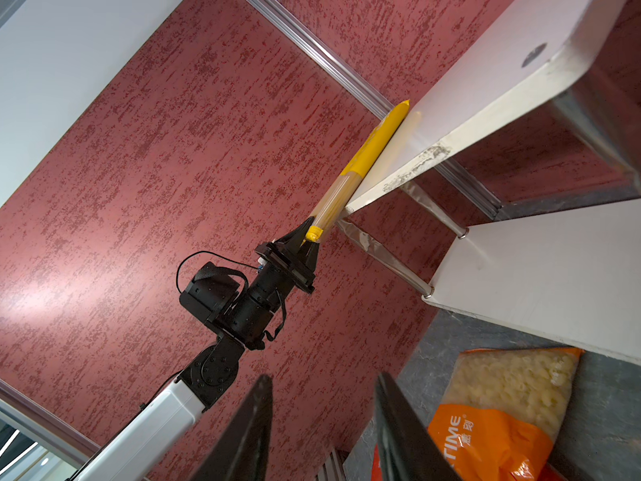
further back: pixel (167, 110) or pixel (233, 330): Pixel (167, 110).
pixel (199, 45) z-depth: 657 mm.
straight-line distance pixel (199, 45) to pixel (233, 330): 654 mm.
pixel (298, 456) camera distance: 674 mm.
